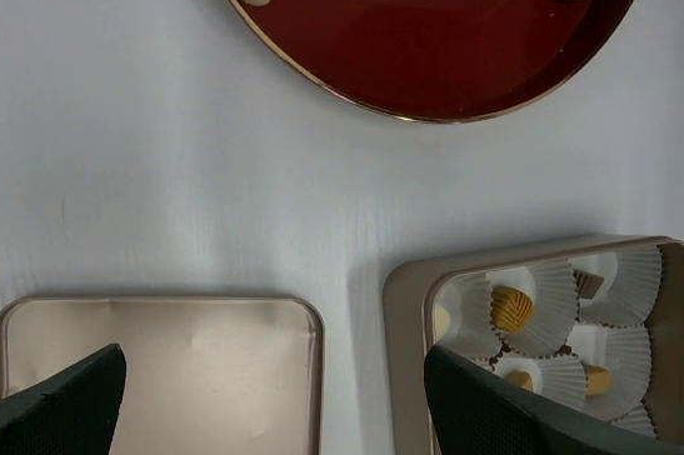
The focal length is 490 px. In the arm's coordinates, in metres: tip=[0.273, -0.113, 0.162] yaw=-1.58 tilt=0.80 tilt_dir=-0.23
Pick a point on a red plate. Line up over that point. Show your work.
Red plate: pixel (435, 58)
Where the gripper would land: (221, 303)
Gap right in the image ≈ 0.131 m
Gap up in the image ≈ 0.147 m
Image right, in the arm's axes = (cos(yaw), sin(yaw)) = (cos(-1.58), sin(-1.58)) = (-0.009, -1.000)
Image up, in the arm's axes = (-sin(yaw), cos(yaw)) = (1.000, -0.009)
Move = gap right × image right + gap up × image up = 0.131 × (-0.009, -1.000) + 0.147 × (1.000, -0.009) = (0.146, -0.132) m
New position = tip + move = (0.273, -0.113) + (0.146, -0.132) = (0.419, -0.245) m
Distance to move = √(0.146² + (-0.132)²) = 0.197 m
Already lined up (within 0.02 m)? 0.197 ≥ 0.02, so no
